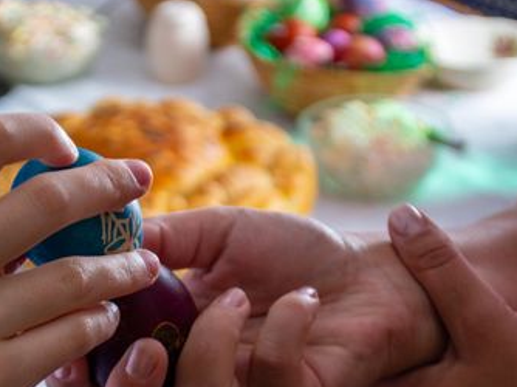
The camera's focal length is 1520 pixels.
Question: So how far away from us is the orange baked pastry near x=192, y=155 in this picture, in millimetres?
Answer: 1254 mm.

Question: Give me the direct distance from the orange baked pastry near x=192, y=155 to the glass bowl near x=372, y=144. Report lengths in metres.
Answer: 0.173 m.

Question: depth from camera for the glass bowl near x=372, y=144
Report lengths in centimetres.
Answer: 132.1 cm.

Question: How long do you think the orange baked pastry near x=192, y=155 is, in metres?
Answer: 0.261 m.

